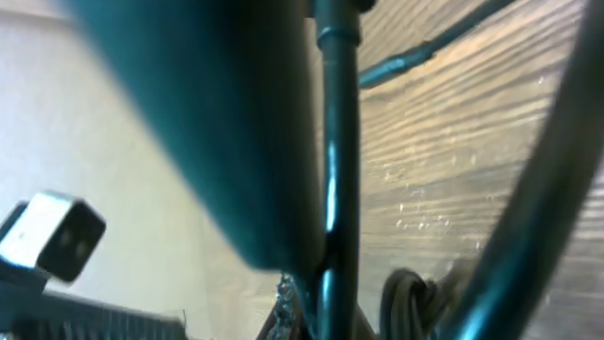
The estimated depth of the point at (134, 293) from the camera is 32 in.
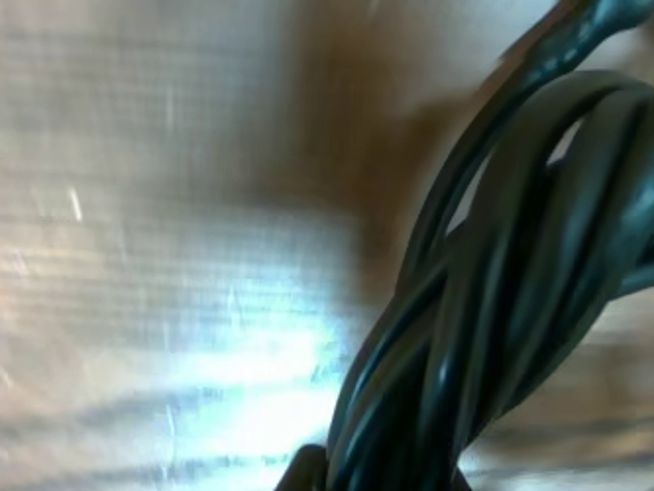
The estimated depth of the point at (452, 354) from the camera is 3 in.
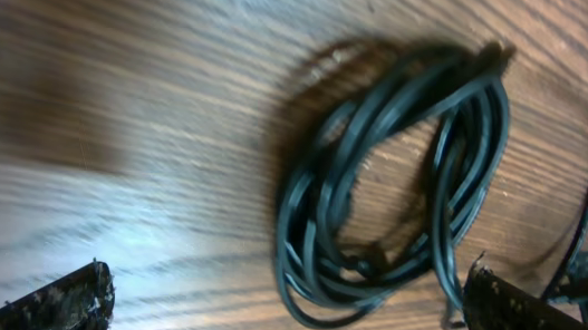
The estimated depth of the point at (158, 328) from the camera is 6 in.
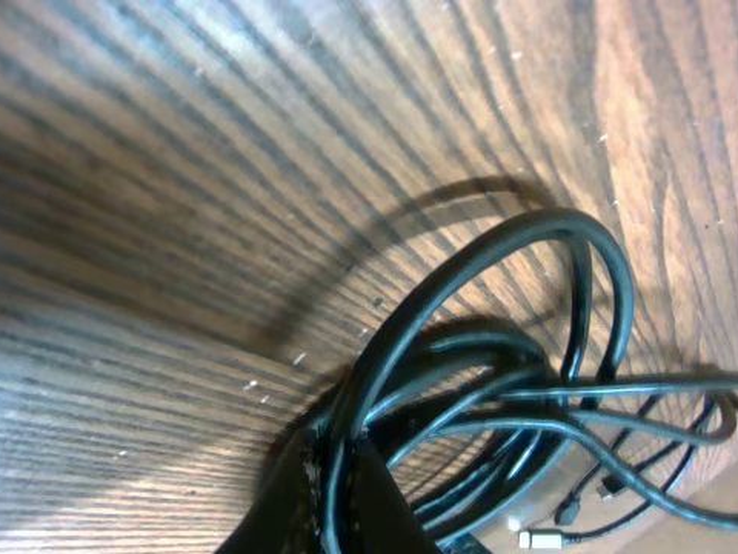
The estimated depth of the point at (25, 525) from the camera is 4 in.
